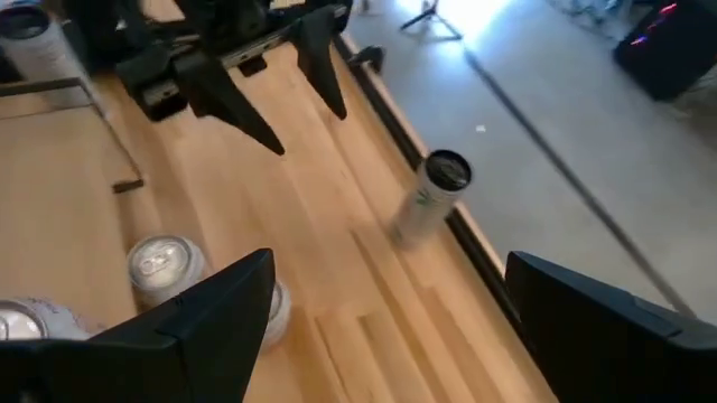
**Question:** I want the depth gap: how far behind point (553, 156) is point (466, 31)?
A) 13 cm
B) 74 cm
C) 24 cm
D) 42 cm
**Answer:** D)

**Question:** distance from camera to point (663, 59)?
A) 96 cm
B) 354 cm
C) 149 cm
D) 229 cm
**Answer:** D)

**Question:** Which one is more distant from the lens: point (539, 130) or point (513, 48)?
A) point (513, 48)
B) point (539, 130)
**Answer:** A)

**Question:** How far from point (379, 36) is point (699, 193)?
A) 144 cm
B) 203 cm
**Answer:** B)

**Question:** What distance separates point (379, 36) from the camera?
A) 98 cm
B) 470 cm
C) 214 cm
D) 45 cm
**Answer:** C)

**Question:** Camera distance of point (699, 193)?
A) 143 cm
B) 202 cm
**Answer:** B)

